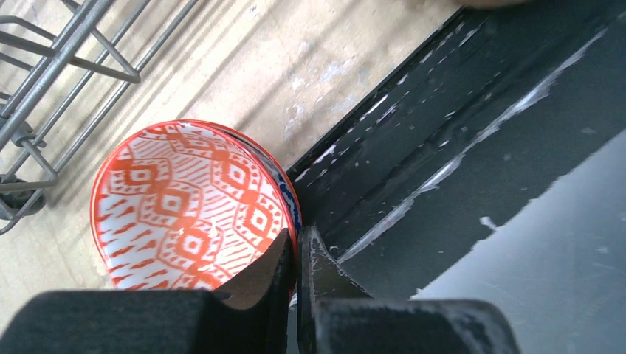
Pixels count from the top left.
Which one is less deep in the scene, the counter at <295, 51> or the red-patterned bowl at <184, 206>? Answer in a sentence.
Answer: The counter at <295, 51> and the red-patterned bowl at <184, 206> differ in depth, and the closer of them is the red-patterned bowl.
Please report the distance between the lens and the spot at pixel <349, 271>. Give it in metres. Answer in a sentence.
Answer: Seen from the camera, the spot at pixel <349, 271> lies at a depth of 0.214 metres.
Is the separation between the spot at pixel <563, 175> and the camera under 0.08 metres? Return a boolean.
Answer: False
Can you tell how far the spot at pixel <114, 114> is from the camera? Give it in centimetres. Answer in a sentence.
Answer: The spot at pixel <114, 114> sits 24.1 centimetres from the camera.
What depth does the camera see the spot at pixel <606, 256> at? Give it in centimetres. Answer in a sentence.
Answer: The range from the camera to the spot at pixel <606, 256> is 18.6 centimetres.
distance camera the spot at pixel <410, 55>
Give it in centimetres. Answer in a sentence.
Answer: The range from the camera to the spot at pixel <410, 55> is 20.3 centimetres.
